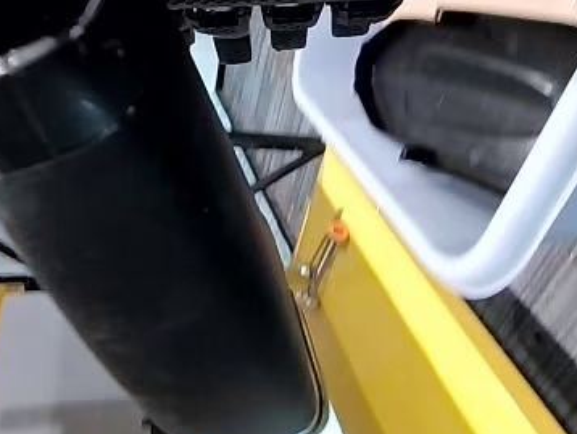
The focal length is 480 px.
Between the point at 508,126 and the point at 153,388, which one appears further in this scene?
the point at 508,126

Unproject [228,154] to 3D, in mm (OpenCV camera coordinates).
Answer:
(-9, -9, 71)

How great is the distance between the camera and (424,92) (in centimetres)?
53.7

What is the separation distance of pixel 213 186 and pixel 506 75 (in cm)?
45.1

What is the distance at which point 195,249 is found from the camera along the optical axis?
6.5 centimetres

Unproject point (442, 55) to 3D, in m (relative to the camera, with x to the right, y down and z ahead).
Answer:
(0.160, -0.169, 0.513)

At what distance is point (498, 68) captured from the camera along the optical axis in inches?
17.86

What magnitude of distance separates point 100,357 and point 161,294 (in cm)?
1.8

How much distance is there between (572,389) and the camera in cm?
84.4

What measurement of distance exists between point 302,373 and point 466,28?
0.48 metres

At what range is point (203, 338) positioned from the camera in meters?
0.07

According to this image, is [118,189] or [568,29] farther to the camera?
[568,29]

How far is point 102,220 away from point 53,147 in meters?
0.01

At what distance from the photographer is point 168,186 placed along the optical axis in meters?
0.06

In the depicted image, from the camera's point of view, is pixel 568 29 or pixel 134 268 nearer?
pixel 134 268

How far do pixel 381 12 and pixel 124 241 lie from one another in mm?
66

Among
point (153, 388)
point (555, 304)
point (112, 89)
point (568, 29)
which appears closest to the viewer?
point (112, 89)

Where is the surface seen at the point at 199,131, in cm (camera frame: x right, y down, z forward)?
(-1.2, -1.1, 6.1)

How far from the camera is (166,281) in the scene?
0.07 meters

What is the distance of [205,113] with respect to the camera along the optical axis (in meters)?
0.06

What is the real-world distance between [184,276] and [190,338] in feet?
0.04

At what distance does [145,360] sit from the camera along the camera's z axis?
0.07 m

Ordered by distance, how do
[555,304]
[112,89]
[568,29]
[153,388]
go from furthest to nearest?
[555,304], [568,29], [153,388], [112,89]
